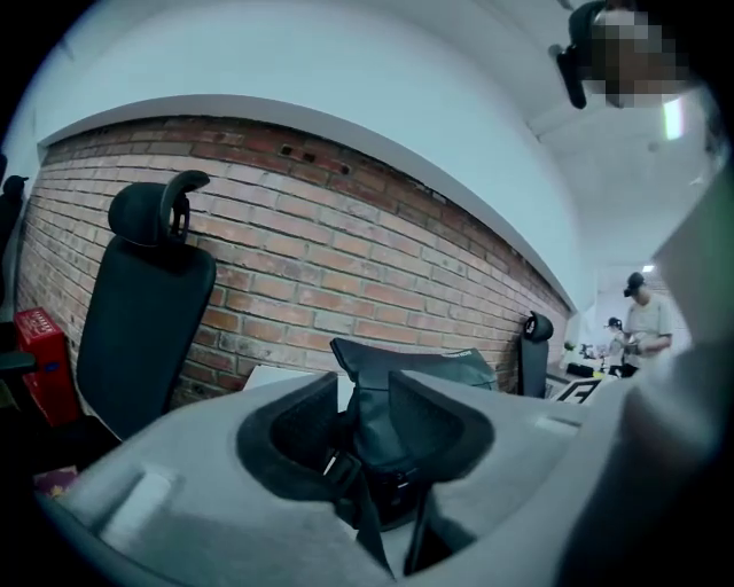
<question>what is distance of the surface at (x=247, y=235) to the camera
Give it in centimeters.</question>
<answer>about 40 centimetres</answer>
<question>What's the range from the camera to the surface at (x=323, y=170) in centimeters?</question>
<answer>about 45 centimetres</answer>
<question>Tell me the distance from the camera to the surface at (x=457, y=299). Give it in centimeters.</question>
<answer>about 64 centimetres</answer>
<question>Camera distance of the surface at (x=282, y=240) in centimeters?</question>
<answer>about 43 centimetres</answer>
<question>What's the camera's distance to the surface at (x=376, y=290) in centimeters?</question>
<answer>about 52 centimetres</answer>
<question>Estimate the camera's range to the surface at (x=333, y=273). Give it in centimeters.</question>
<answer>about 48 centimetres</answer>
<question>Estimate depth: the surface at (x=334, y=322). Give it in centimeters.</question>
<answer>about 48 centimetres</answer>
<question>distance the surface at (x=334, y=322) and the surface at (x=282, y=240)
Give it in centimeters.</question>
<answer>about 27 centimetres</answer>
